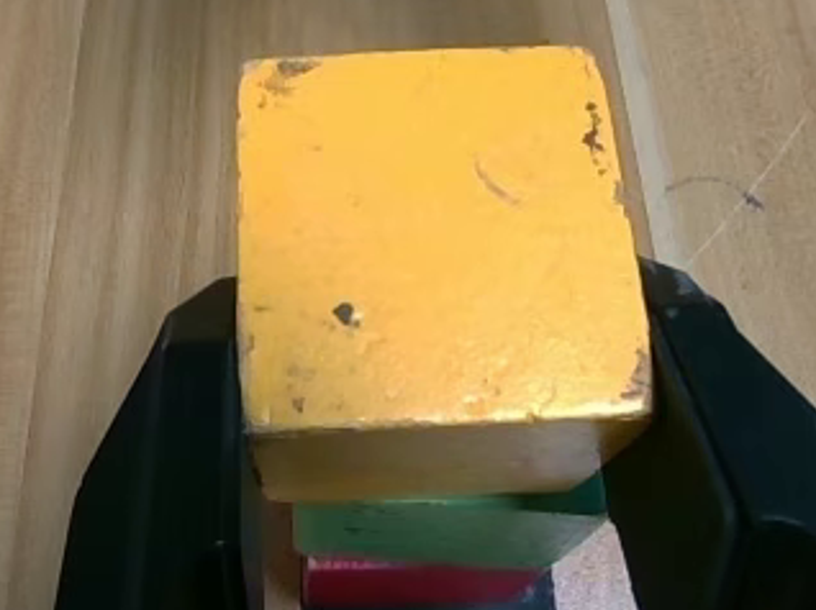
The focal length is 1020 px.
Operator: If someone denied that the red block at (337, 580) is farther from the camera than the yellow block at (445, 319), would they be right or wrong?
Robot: wrong
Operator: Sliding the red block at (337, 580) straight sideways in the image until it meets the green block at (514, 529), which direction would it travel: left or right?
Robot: right
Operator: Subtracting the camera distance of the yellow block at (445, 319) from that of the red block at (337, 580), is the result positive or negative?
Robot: positive
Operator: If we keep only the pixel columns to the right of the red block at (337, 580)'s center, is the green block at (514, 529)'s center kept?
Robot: yes
